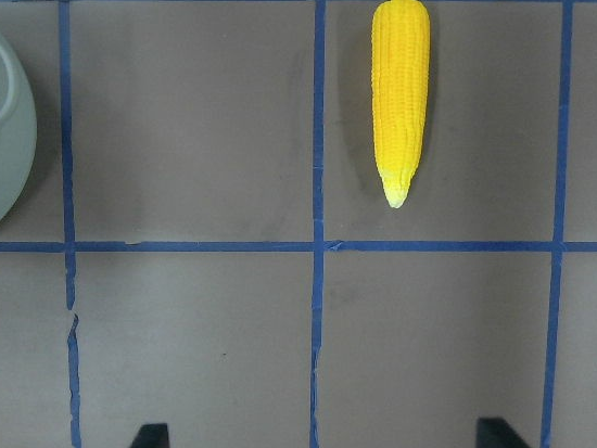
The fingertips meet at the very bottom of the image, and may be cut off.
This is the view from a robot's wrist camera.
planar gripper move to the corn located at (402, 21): Right by 88 millimeters, then up by 226 millimeters.
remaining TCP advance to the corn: 299 millimeters.
